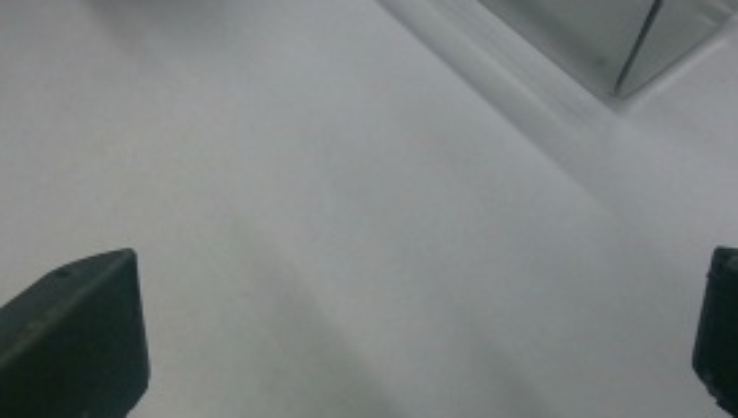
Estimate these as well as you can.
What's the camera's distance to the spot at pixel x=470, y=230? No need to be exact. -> 16 cm or so.
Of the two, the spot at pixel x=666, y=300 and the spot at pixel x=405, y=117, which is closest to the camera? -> The spot at pixel x=666, y=300, by the look of it.
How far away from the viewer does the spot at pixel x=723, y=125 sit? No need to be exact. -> About 16 cm.
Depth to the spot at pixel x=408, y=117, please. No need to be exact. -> Maybe 17 cm.
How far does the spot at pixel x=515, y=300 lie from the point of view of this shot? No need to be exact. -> Somewhere near 15 cm.
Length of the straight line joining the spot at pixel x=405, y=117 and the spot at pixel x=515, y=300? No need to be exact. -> It's about 6 cm.
